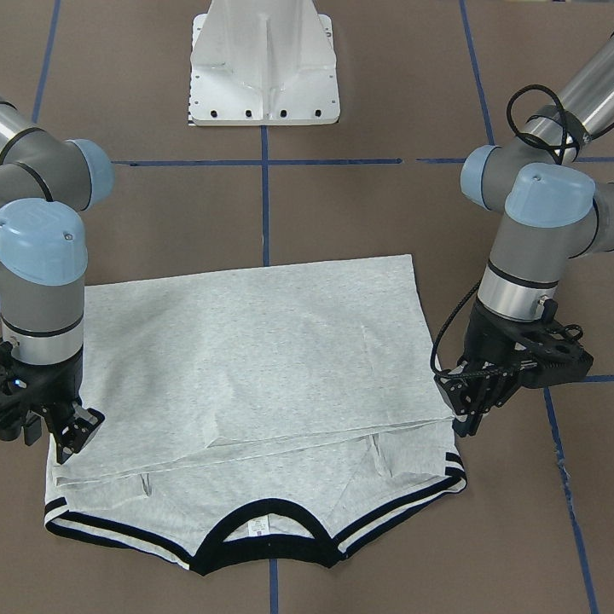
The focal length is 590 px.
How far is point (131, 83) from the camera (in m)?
1.063
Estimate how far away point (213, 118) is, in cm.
101.7
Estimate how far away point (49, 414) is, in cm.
64.4
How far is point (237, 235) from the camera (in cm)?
93.0
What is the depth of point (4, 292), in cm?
53.0
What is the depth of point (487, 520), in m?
0.774
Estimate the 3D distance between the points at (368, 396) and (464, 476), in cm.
16.3
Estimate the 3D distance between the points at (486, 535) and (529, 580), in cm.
7.0
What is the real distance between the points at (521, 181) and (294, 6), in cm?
55.1
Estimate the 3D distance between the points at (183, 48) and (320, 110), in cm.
29.6
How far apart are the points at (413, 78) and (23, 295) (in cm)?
83.7
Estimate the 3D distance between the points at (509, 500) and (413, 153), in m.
0.580
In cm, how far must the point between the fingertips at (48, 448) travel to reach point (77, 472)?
5.4
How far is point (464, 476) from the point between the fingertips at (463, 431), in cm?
7.5
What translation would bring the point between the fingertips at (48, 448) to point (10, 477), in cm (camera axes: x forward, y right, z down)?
4.8, -7.0, 4.9
